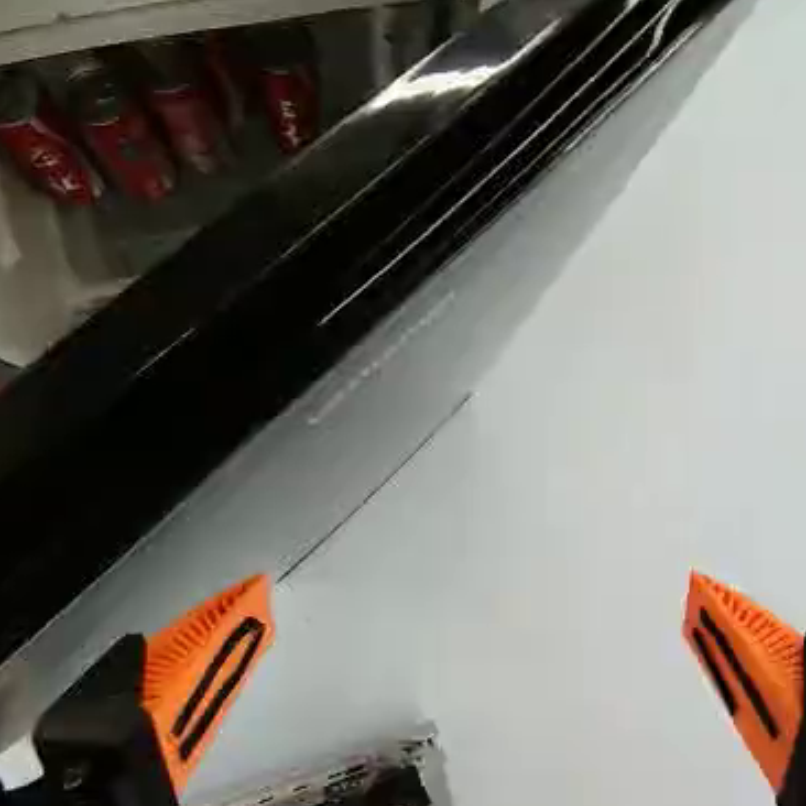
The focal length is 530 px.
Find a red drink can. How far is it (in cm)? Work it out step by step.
Pixel: (179, 104)
Edges: (157, 117), (204, 94)
Size in pixels = √((204 - 157)² + (117 - 94)²) = 52 px
Actual size ≈ 4.4 cm
Depth = focal length · actual size / size in pixels = 530 · 4.4 / 52 = 44.8 cm
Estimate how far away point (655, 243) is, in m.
1.041
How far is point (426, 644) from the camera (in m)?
0.894
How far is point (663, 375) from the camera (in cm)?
102.0
